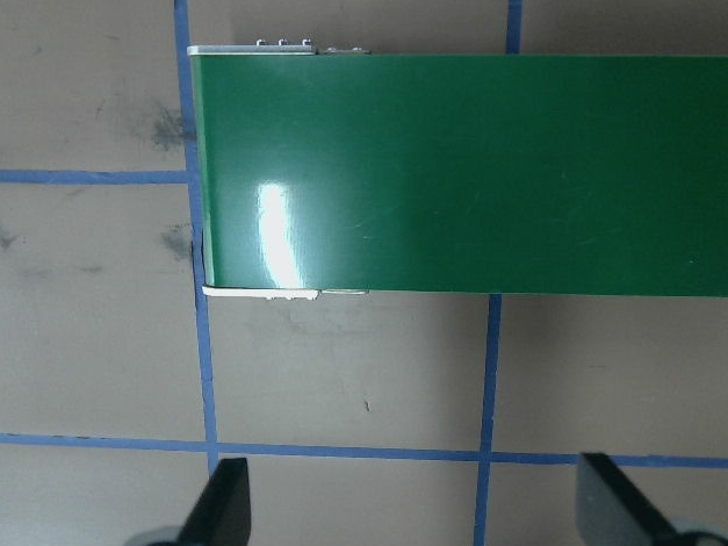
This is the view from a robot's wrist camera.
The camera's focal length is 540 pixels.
sensor-to-spot at pixel (23, 137) distance = 42.5 cm.
sensor-to-spot at pixel (572, 267) distance = 35.4 cm.
sensor-to-spot at pixel (282, 360) distance = 45.7 cm.
sensor-to-spot at pixel (74, 106) distance = 41.7 cm.
sensor-to-spot at pixel (453, 439) distance = 46.5 cm.
sensor-to-spot at pixel (639, 254) distance = 35.0 cm.
est. distance the spot at pixel (23, 137) to the spot at pixel (550, 494) = 53.1 cm.
camera-to-spot at pixel (550, 494) distance = 47.3 cm.
